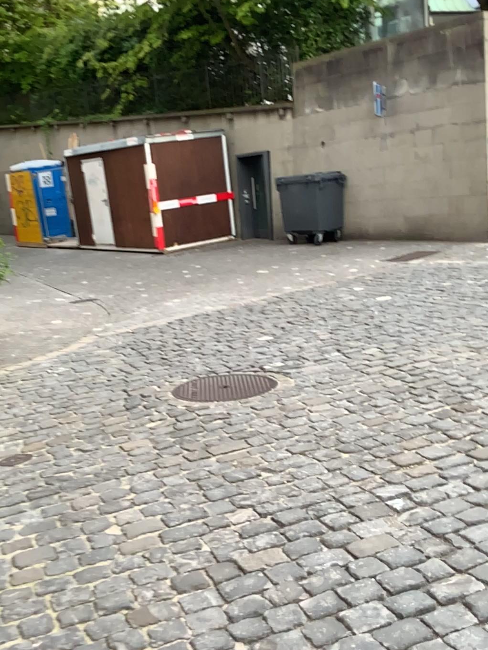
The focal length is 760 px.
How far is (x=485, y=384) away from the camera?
462cm

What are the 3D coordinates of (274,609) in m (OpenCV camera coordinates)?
(0.10, 0.93, 2.47)

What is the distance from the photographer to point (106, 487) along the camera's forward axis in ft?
11.7

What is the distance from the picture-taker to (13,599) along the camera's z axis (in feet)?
8.68

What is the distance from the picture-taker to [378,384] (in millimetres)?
4833

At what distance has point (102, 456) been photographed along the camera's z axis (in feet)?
13.2

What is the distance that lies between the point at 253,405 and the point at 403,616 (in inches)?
93.7

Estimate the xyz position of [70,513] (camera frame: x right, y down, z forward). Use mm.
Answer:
(-772, 838, 3327)

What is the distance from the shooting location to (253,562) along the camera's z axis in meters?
2.77

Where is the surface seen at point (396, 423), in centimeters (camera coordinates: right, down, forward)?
(82, 53, 411)

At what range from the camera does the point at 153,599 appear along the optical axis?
2.59 m

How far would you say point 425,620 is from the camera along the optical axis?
2347 millimetres

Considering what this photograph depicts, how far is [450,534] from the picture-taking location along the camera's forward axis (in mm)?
2858
